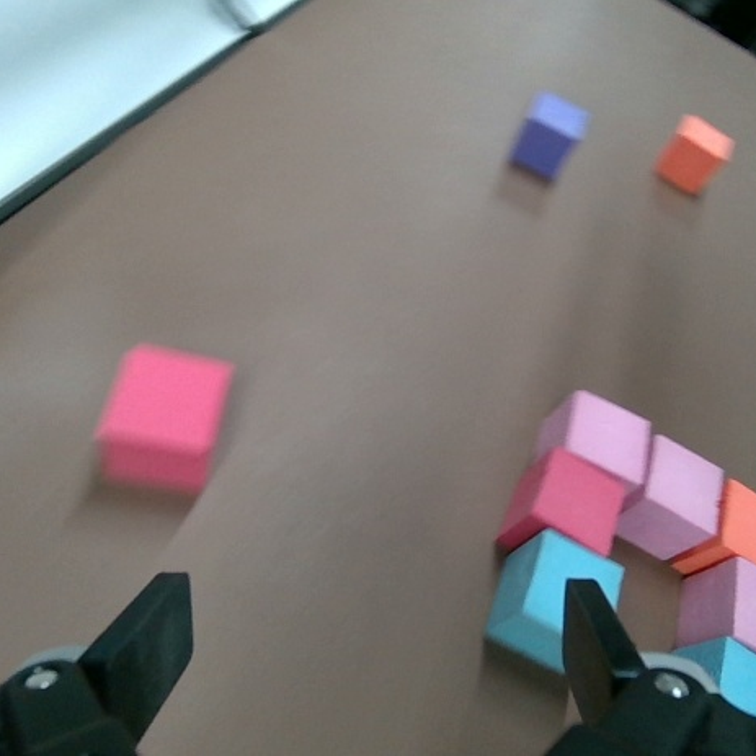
Which of the two gets the larger horizontal pixel coordinate, the pink block @ column 162, row 413 or the light blue block @ column 524, row 624? The light blue block
If I tell someone standing where the camera is to look left of the light blue block @ column 524, row 624 to find the pink block @ column 162, row 413, is that correct advice? Yes
